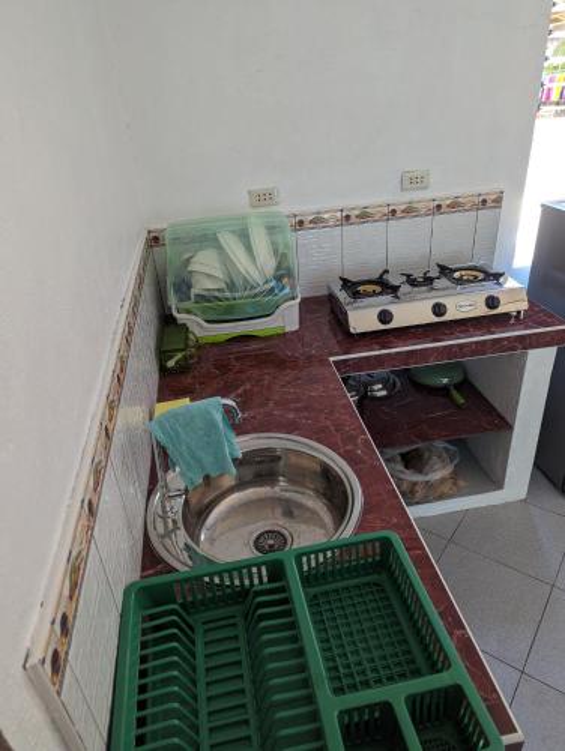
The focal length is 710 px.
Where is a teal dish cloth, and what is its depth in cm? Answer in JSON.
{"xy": [197, 440], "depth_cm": 164.5}
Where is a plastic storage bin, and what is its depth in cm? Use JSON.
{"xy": [233, 275], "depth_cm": 224.0}
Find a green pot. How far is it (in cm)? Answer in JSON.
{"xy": [441, 379], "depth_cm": 259.9}
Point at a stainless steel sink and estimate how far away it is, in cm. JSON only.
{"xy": [259, 503], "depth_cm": 187.4}
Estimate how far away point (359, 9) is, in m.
2.184
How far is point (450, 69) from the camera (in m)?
2.308
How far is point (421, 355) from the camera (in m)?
2.200
